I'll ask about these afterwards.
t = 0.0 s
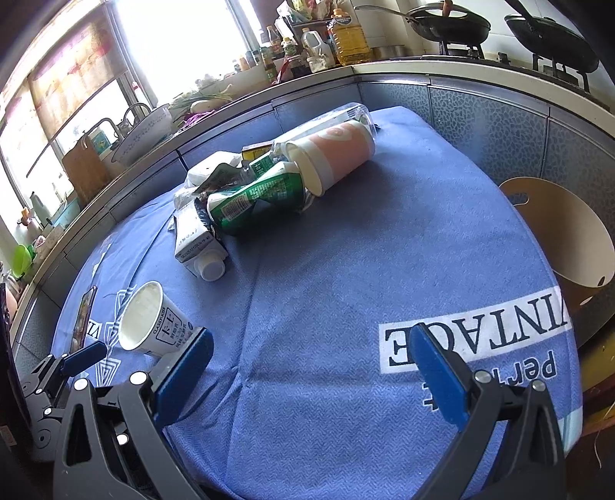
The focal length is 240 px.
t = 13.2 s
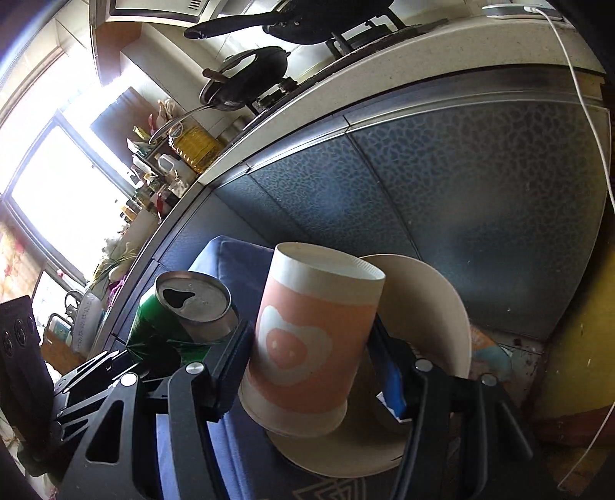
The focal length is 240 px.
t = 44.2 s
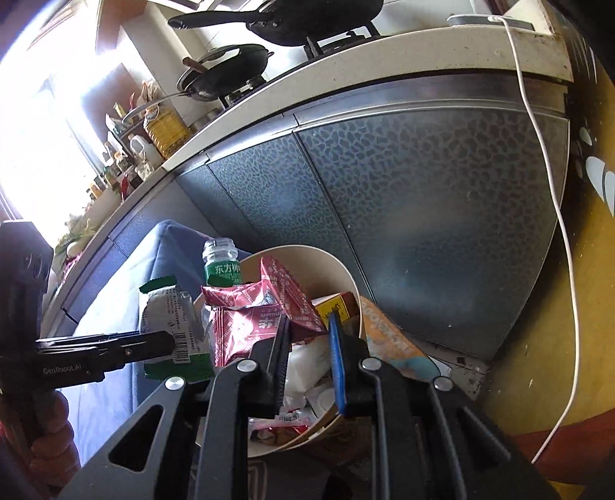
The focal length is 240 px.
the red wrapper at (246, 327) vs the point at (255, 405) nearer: The point at (255, 405).
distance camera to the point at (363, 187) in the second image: 40.4 centimetres.
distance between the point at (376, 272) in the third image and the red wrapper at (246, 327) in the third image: 40.4 centimetres.
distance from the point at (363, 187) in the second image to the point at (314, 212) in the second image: 20.2 centimetres.
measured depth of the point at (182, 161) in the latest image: 63.5 centimetres.
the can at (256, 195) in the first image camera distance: 21.4 centimetres.
